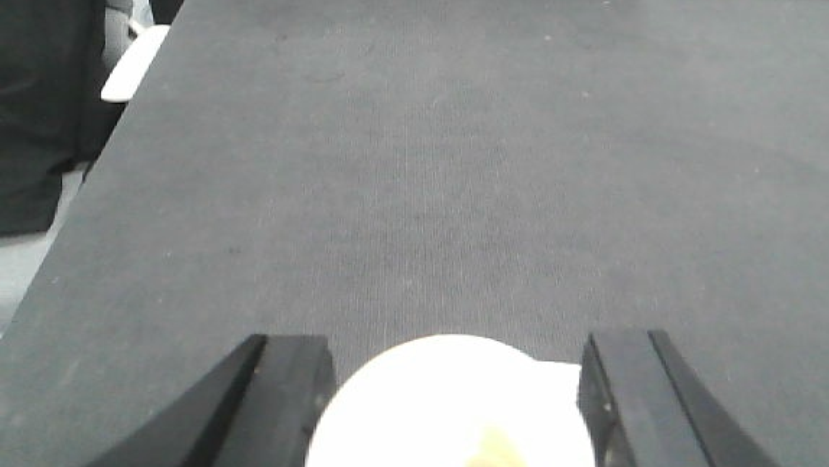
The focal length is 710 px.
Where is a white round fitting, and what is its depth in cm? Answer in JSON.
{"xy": [451, 446], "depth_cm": 12.4}
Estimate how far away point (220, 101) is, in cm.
65.4
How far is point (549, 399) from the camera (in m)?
0.115
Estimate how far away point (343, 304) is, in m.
0.476
